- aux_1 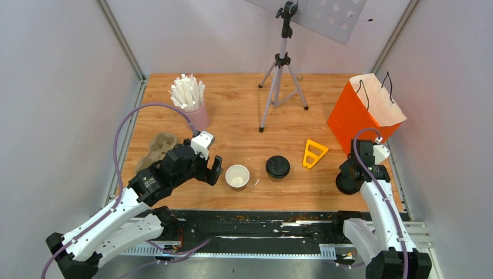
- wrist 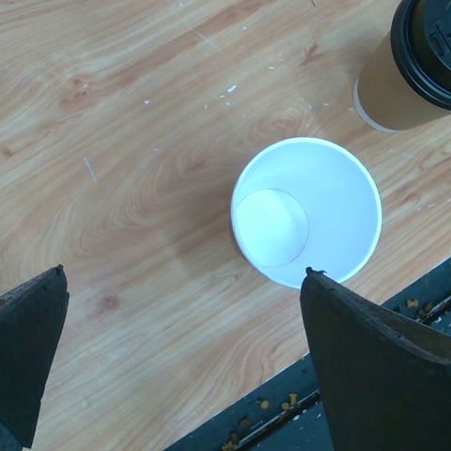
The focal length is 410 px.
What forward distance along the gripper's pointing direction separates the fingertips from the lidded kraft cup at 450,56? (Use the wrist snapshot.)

14.6 centimeters.

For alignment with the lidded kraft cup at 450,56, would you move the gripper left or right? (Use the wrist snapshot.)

Right.

